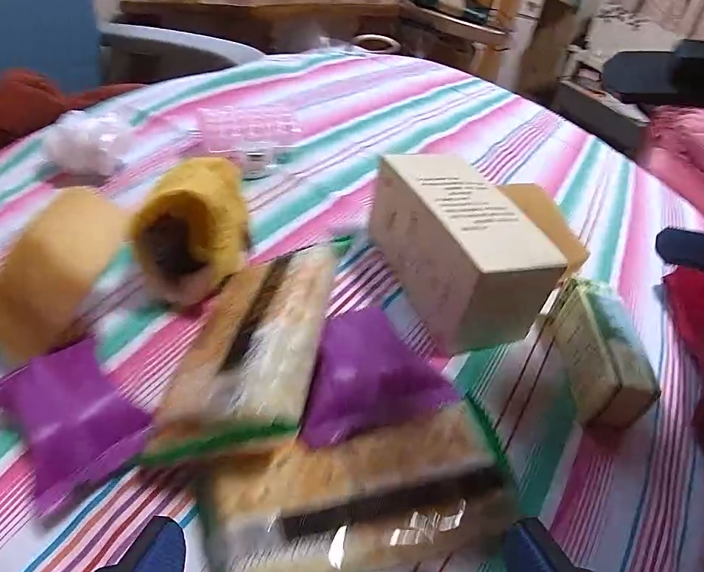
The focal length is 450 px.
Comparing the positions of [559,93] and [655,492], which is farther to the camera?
[559,93]

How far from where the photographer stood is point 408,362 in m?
0.156

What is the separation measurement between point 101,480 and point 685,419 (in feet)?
0.931

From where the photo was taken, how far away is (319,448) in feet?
0.443

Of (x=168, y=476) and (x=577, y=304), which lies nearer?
(x=168, y=476)

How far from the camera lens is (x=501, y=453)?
146 millimetres

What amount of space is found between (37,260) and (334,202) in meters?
0.180

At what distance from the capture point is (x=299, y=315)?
14.6 centimetres

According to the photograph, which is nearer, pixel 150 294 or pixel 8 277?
pixel 8 277

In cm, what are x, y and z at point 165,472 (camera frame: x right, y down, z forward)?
(-6.6, 6.2, 13.9)

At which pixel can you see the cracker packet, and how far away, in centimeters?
(354, 503), 12.3 centimeters

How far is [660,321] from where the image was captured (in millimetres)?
256

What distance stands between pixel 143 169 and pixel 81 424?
0.686 feet

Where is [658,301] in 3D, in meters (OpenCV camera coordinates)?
(0.219, -0.002, 0.274)

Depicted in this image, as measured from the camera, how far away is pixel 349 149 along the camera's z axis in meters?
0.337

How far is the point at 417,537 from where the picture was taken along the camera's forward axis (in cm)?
11.9

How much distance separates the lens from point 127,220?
172mm

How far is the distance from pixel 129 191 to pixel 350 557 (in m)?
0.247
